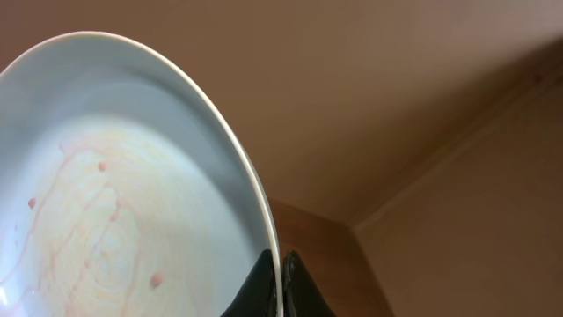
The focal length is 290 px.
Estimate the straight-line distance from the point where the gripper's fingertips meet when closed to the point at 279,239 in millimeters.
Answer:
591

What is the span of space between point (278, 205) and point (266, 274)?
69.5 centimetres

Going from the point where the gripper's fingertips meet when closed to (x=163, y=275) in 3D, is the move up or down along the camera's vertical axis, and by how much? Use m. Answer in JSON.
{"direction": "down", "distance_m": 0.022}

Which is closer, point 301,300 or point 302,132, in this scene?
point 301,300

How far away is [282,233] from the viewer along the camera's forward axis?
0.688m

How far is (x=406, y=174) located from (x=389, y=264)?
25.5 cm

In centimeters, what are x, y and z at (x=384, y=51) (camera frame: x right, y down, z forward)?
(20.3, -20.3, 54.5)

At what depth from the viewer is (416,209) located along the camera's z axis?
0.783m

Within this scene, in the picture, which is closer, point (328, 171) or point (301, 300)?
point (301, 300)

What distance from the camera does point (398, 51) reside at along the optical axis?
0.552 m

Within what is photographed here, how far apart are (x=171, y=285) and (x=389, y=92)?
594 millimetres

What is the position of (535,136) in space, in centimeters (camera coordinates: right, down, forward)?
(58.3, -4.9, 64.3)

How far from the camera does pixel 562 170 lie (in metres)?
0.591

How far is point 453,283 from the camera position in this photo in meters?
0.663

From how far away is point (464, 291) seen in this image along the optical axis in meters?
0.640

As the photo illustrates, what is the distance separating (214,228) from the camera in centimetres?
12.6

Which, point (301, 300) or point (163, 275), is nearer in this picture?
point (301, 300)

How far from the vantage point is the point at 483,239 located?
648mm

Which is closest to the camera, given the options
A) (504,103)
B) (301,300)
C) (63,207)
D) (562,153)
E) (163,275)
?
(301,300)

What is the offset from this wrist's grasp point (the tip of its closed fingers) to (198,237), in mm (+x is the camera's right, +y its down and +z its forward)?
(-37, 2, 36)

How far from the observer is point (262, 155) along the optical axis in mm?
650

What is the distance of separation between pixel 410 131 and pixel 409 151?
70 mm

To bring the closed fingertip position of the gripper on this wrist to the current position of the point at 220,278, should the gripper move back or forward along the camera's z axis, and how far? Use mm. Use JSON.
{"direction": "forward", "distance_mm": 29}

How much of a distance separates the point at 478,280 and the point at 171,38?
787 millimetres

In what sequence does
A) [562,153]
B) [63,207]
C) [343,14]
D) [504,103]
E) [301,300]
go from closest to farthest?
1. [301,300]
2. [63,207]
3. [343,14]
4. [562,153]
5. [504,103]

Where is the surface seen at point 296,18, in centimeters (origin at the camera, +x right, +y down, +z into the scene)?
(2.9, -22.8, 46.6)

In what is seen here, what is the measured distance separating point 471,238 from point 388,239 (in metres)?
0.209
